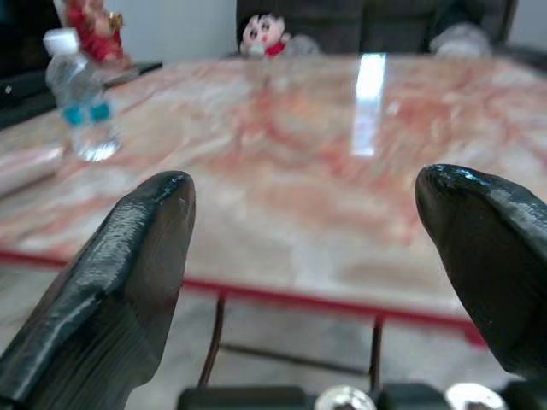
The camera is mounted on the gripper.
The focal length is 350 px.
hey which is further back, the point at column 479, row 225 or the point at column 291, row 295 The point at column 291, row 295
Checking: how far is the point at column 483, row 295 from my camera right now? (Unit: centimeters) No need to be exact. 7 centimeters
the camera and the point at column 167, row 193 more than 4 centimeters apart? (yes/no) Yes
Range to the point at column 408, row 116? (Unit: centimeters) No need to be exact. 49 centimeters
